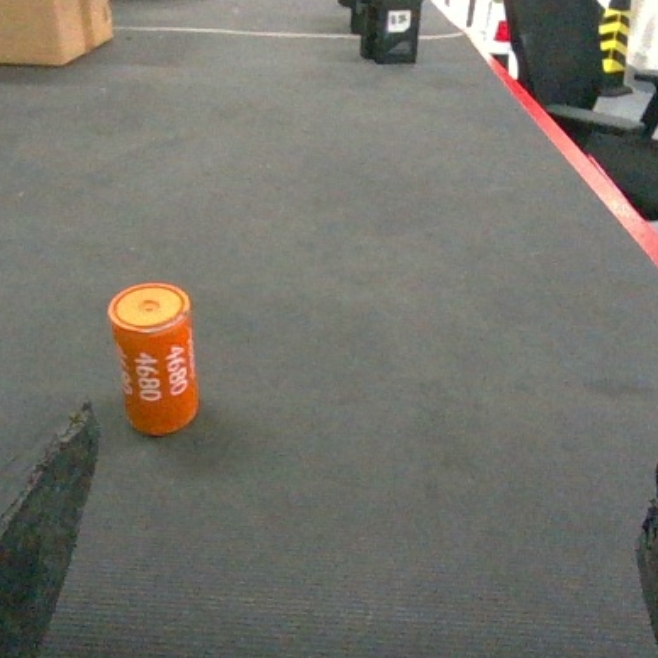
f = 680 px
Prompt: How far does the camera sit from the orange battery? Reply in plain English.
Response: The camera is 37.7 cm from the orange battery.

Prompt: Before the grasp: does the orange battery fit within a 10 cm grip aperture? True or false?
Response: True

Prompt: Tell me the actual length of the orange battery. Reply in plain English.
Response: That's around 9.0 cm.

